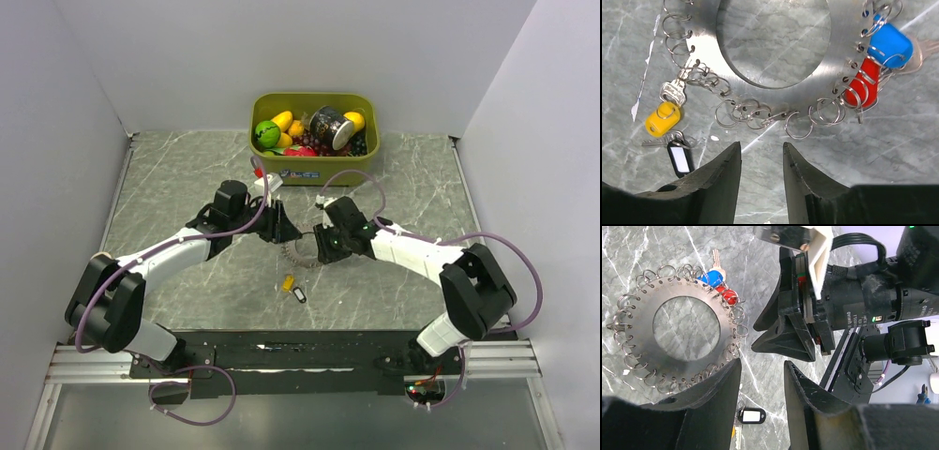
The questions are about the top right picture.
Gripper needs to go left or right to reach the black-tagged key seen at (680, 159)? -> left
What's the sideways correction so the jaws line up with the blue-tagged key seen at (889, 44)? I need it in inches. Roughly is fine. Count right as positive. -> 3
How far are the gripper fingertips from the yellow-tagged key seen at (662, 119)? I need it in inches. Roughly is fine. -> 5
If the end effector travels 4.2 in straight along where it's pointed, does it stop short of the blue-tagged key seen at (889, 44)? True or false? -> false
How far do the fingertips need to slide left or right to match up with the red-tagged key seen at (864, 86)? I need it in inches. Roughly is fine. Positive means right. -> 3
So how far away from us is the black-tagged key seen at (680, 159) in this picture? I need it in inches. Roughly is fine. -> 9
